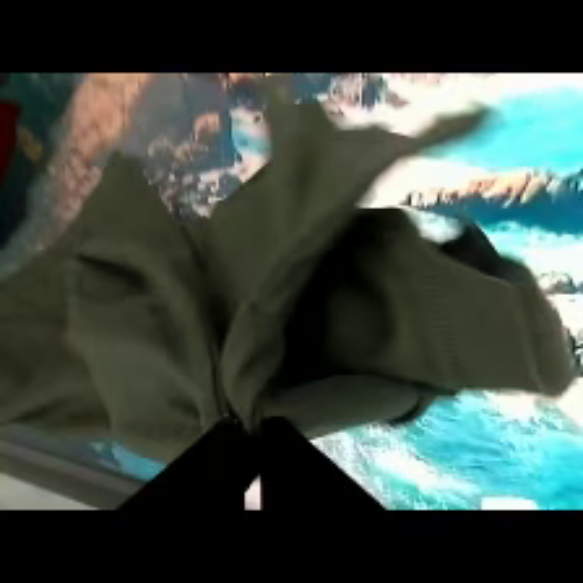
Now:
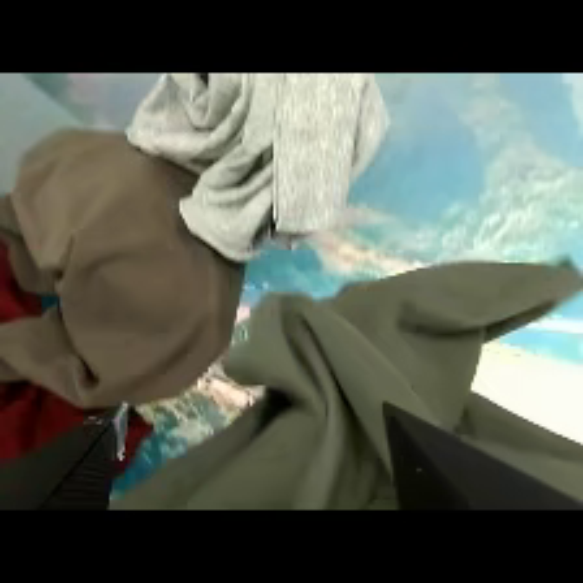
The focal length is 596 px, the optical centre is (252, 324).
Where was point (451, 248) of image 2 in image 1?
out of view
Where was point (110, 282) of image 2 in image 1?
out of view
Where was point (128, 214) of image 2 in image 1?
out of view
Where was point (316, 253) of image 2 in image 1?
out of view
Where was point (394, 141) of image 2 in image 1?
out of view
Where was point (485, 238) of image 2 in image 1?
out of view
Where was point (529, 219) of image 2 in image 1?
out of view
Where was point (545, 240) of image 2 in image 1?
out of view
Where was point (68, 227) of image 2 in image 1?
out of view
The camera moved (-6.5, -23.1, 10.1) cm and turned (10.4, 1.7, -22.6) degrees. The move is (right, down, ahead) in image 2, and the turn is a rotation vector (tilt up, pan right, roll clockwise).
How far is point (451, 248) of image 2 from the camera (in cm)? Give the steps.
Match in image 1: out of view, so can't triangulate
Estimated depth ≈ 43.4 cm
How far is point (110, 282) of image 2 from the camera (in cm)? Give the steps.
Match in image 1: out of view, so can't triangulate
Estimated depth ≈ 46.0 cm
